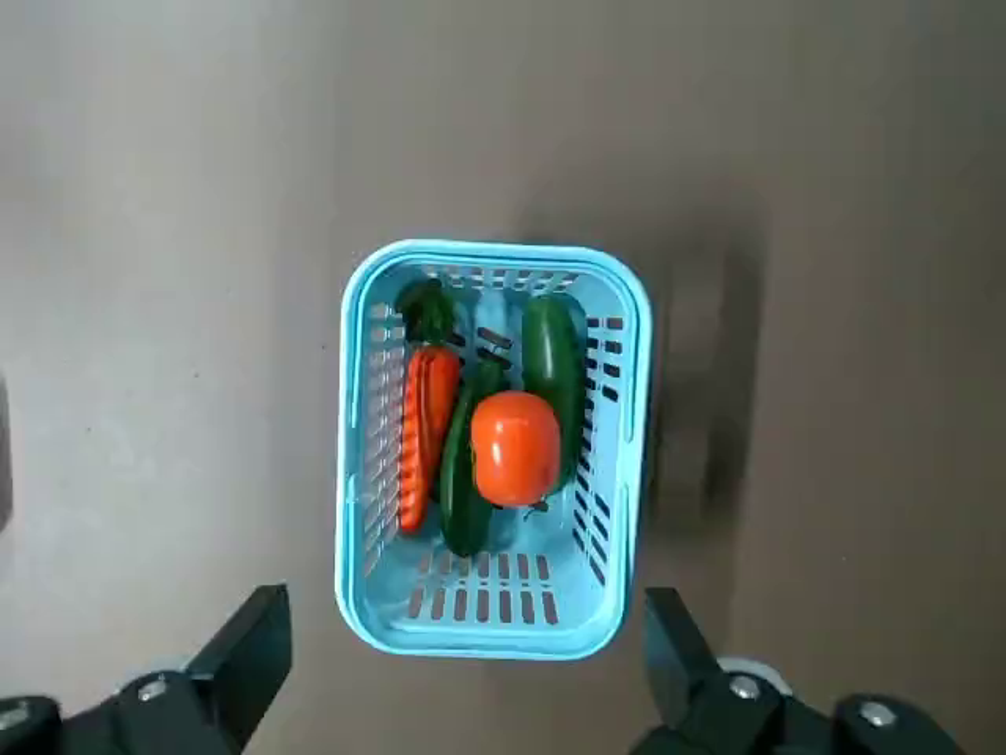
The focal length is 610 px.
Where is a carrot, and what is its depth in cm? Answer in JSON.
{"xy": [426, 422], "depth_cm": 50.8}
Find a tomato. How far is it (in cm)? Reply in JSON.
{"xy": [514, 445], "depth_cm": 44.6}
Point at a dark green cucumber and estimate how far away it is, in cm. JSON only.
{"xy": [552, 359], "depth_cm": 50.4}
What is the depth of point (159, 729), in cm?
8.6
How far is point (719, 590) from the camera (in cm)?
57.3
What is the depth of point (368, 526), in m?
0.44
